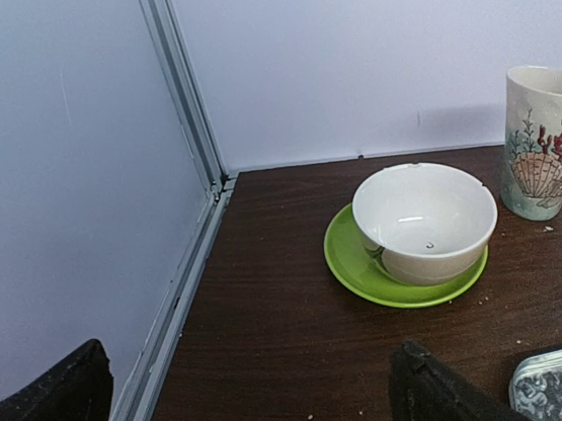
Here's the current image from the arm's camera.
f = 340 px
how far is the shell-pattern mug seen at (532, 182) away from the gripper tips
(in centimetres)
About 32 centimetres.
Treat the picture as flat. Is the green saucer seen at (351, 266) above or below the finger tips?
Above.
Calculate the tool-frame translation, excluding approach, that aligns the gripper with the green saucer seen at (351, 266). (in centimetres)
Right 9 centimetres, then down 9 centimetres.
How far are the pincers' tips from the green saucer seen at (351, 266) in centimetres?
About 21 centimetres.
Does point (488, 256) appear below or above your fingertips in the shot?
Above.
